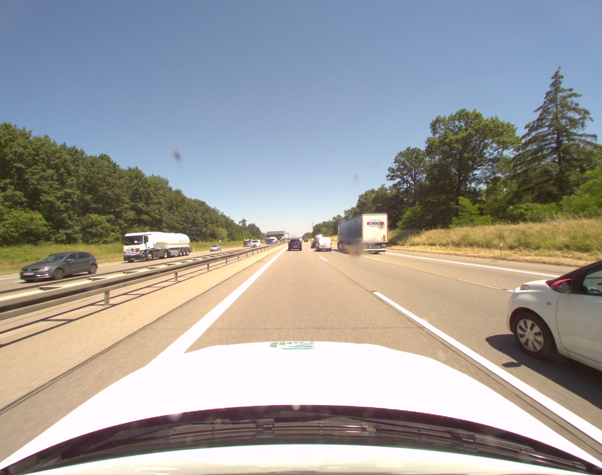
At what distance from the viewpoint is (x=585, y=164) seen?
84.1 ft

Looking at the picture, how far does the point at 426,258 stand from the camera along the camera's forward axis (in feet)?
69.6

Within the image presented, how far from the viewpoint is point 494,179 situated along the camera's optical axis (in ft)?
126

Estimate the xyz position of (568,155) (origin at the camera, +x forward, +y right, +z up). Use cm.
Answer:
(2469, 2277, 693)

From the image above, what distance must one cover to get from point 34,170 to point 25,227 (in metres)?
9.06

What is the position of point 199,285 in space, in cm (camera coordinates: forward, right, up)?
(962, -359, -167)

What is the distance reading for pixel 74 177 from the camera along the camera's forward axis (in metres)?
48.2

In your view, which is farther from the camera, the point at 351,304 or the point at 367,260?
the point at 367,260

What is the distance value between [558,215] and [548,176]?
4656 millimetres

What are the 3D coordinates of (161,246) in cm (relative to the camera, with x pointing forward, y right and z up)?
(3397, -1755, -112)

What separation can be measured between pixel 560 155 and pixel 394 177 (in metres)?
36.9

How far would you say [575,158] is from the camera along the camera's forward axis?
83.8 feet

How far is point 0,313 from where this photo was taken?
149 inches

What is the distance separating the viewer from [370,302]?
677cm

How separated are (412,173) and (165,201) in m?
63.8

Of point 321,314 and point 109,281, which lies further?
point 109,281

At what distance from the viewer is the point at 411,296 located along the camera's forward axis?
7366mm

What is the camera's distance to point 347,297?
7.29 metres

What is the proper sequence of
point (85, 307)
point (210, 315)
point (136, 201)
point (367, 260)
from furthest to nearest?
point (136, 201), point (367, 260), point (85, 307), point (210, 315)

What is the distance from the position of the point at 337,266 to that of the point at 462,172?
35.6 m

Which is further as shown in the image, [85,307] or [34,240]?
[34,240]

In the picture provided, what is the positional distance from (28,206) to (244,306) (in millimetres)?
48329

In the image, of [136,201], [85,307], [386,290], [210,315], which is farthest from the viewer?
[136,201]
